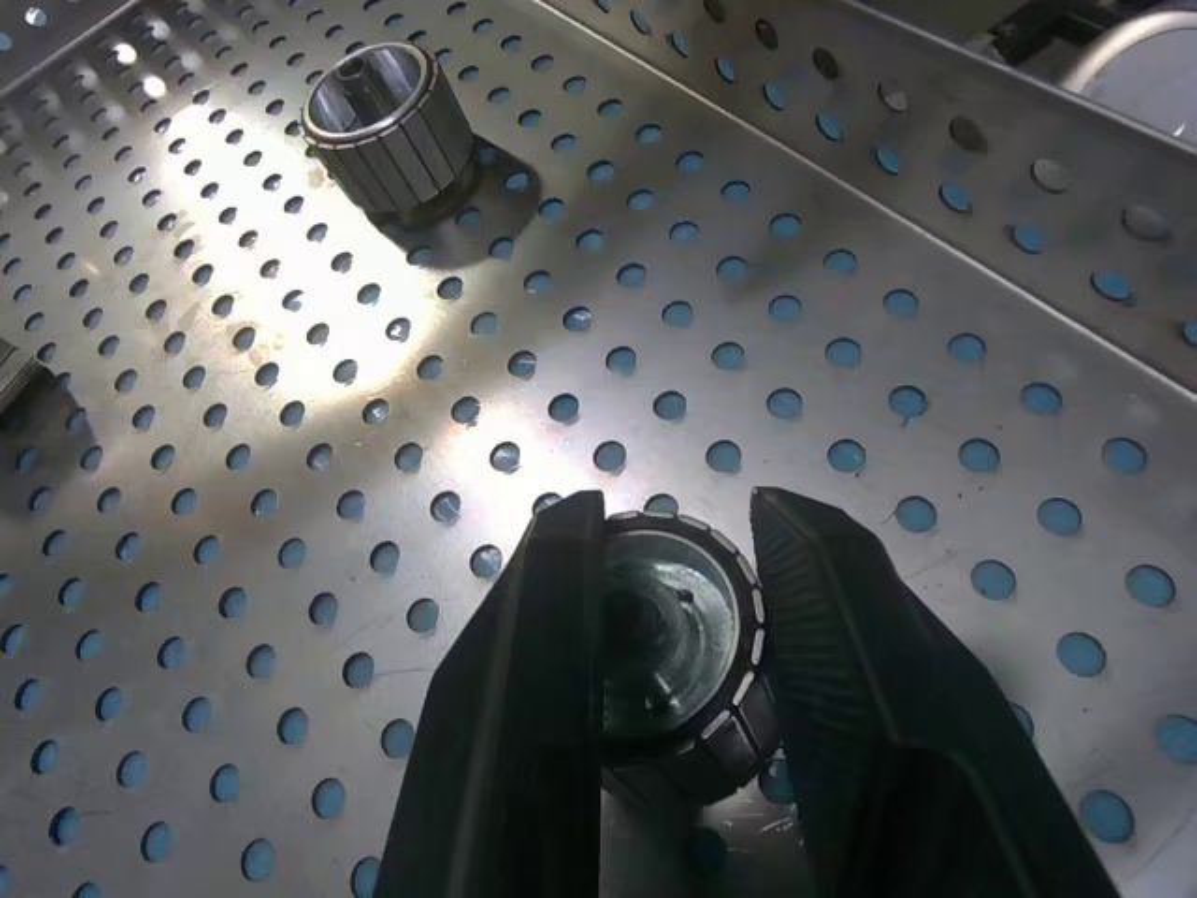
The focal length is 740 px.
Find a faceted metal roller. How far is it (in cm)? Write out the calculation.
Position in the image: (384, 120)
Edges: (333, 177), (451, 93)
Size in pixels = sqrt((451 - 333)^2 + (177 - 93)^2) = 145 px
Physical size ≈ 3.5 cm
Depth = focal length * physical size / size in pixels = 740 * 3.5 / 145 = 17.9 cm
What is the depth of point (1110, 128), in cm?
10.7
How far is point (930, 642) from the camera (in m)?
0.068
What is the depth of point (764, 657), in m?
0.094
